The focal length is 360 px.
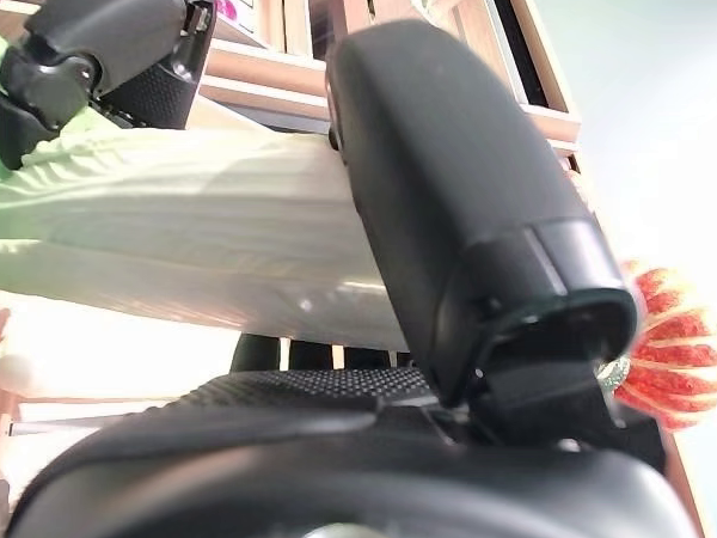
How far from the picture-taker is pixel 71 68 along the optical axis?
14.6cm

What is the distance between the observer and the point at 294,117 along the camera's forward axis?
1.826 feet

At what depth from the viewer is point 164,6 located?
0.560 ft

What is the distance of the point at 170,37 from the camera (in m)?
0.186

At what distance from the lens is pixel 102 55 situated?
0.152 metres

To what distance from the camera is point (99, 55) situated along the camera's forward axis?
0.151m

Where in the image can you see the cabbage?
(185, 227)

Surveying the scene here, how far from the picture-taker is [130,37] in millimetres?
161

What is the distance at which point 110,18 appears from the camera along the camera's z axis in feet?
0.493
